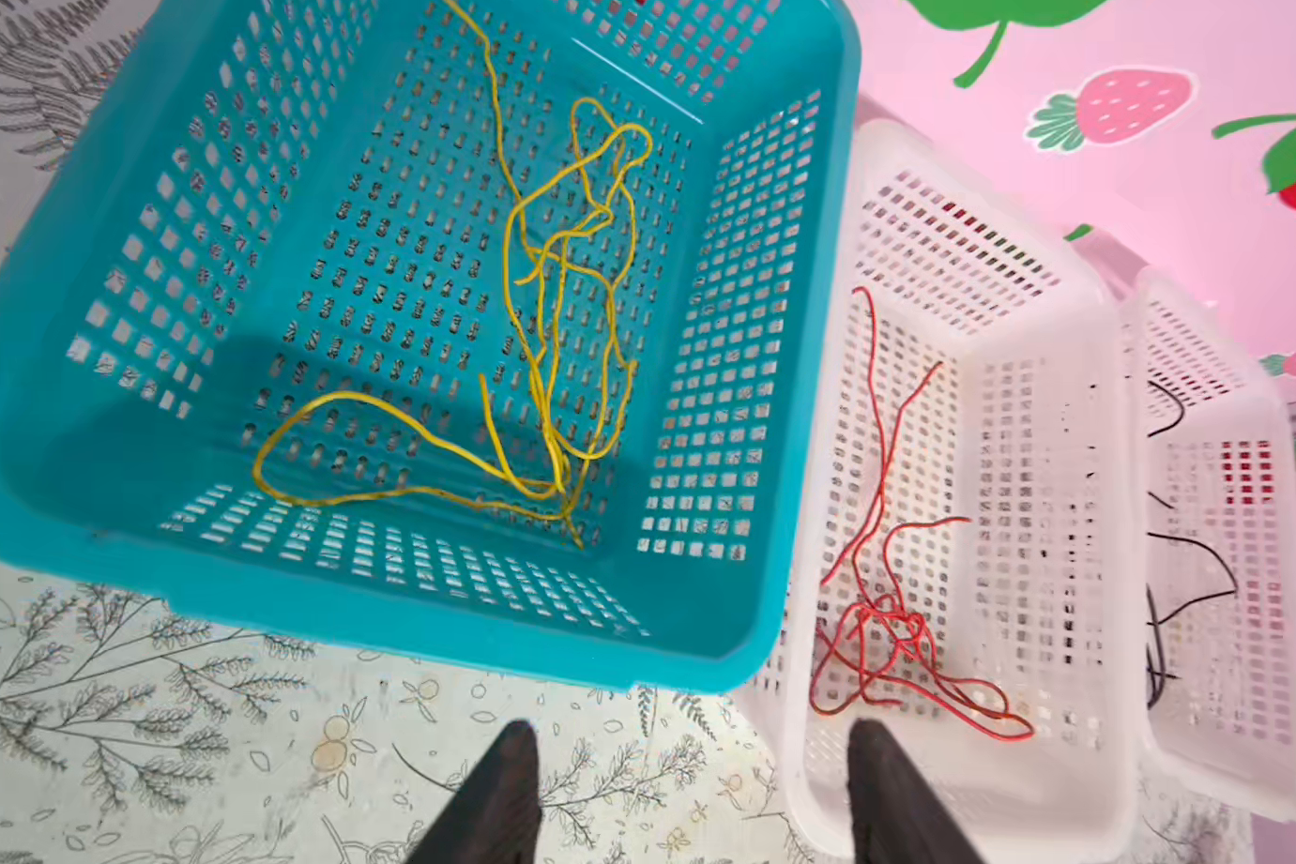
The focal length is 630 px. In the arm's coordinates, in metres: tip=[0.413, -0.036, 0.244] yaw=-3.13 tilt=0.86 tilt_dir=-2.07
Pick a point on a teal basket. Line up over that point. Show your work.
Teal basket: at (251, 261)
Going straight down, the gripper lands at: (489, 658)
Gap right in the image ≈ -0.090 m
Gap up in the image ≈ 0.143 m
Image right, in the arm's axes = (cos(yaw), sin(yaw)) = (cos(-3.13), sin(-3.13)) = (-1.000, -0.012)
Image up, in the arm's axes = (-sin(yaw), cos(yaw)) = (0.012, -1.000)
Move = gap right × image right + gap up × image up = -0.090 × (-1.000, -0.012) + 0.143 × (0.012, -1.000) = (0.092, -0.142) m
New position = tip + move = (0.413, -0.036) + (0.092, -0.142) = (0.505, -0.178) m
Distance to move = √(0.092² + (-0.142)²) = 0.169 m
Lined up to begin with (within 0.02 m)? 0.169 ≥ 0.02, so no
